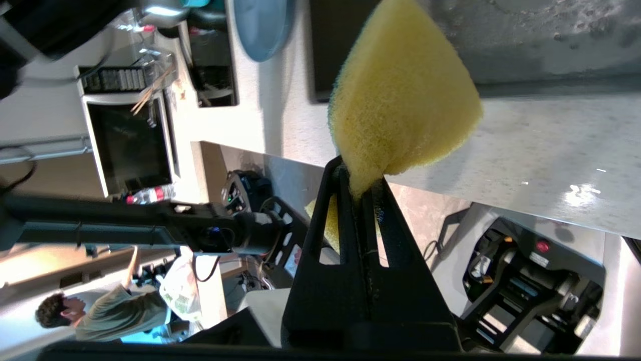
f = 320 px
How far does the camera sit from pixel column 278, row 254?
(A) 26.8 inches
(B) 58.6 inches
Answer: (A)
What's the range from the camera to pixel column 481, row 317?
(A) 49.2 inches
(B) 69.4 inches
(C) 34.8 inches
Answer: (C)
Tell me the distance from the viewpoint to pixel column 122, row 188.
(A) 52.4 inches
(B) 107.6 inches
(C) 25.5 inches
(D) 220.8 inches
Answer: (A)
which of pixel column 234, row 327 and pixel column 98, row 130 does the camera see from farther away
(A) pixel column 98, row 130
(B) pixel column 234, row 327
Answer: (A)
quick check: pixel column 439, row 276 or pixel column 288, row 254 closer to cam?
(A) pixel column 439, row 276
(B) pixel column 288, row 254
Answer: (B)
how far away is pixel column 481, row 317 from pixel column 278, row 254
(A) 9.2 inches
(B) 24.1 inches
(C) 14.9 inches
(D) 39.1 inches
Answer: (B)
